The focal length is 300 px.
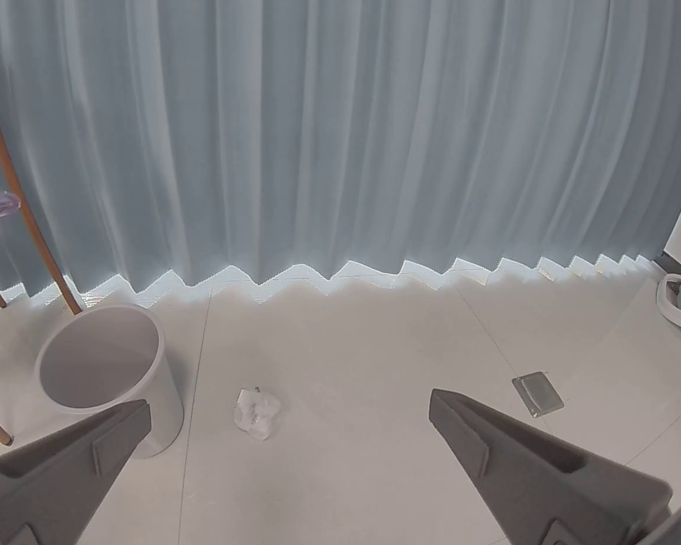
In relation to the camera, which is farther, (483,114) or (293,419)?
(483,114)

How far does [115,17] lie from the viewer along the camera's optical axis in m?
0.411

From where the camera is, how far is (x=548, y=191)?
0.859 m

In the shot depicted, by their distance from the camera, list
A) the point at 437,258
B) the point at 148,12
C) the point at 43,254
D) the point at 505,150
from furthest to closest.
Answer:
the point at 437,258 > the point at 505,150 > the point at 43,254 > the point at 148,12

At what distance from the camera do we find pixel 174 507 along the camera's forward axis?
0.400 meters

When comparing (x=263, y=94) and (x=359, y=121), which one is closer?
(x=263, y=94)

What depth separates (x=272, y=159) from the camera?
67.9cm

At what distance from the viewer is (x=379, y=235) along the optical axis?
89.9 cm

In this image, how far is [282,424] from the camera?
568mm

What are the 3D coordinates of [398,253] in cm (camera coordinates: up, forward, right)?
(5.6, 90.9, 17.2)

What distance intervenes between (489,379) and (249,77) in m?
0.858

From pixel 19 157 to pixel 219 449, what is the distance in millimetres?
823

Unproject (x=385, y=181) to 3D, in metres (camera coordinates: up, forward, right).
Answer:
(0.242, 0.803, 0.124)

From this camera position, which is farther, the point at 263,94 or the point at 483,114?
the point at 483,114

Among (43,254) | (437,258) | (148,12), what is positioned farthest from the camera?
(437,258)

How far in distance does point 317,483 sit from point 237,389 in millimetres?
258

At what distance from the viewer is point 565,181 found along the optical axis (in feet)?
2.754

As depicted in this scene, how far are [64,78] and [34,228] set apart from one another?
374 millimetres

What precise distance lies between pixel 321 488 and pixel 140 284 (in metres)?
0.715

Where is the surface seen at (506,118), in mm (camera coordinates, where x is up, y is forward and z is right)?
(390, 704, 447)

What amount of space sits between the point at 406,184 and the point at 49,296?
1.152m

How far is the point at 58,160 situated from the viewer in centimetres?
52.7

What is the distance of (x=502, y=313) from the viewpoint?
0.861 meters
